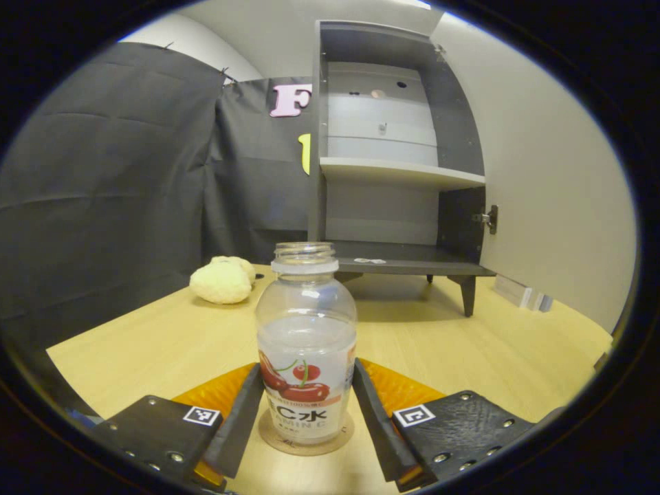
Estimate how far from the lens the point at column 223, row 192 is.
Answer: Approximately 40.3 inches
Estimate how far from the lens the point at column 304, row 168 is.
Answer: Approximately 40.7 inches
Estimate how far from the lens the point at column 330, row 122 is.
Answer: Approximately 24.4 inches
Estimate how far from the lens the point at column 144, row 193 is.
Answer: Approximately 25.7 inches
Estimate how far from the lens the point at column 289, row 280 is.
Answer: Approximately 4.6 inches
Estimate how far from the lens the point at column 233, row 183 is.
Answer: Approximately 40.0 inches
From the point at column 304, row 168, how far is the point at column 289, row 280?
Answer: Approximately 40.8 inches
Estimate depth: the point at column 344, row 109.
Answer: Approximately 24.0 inches
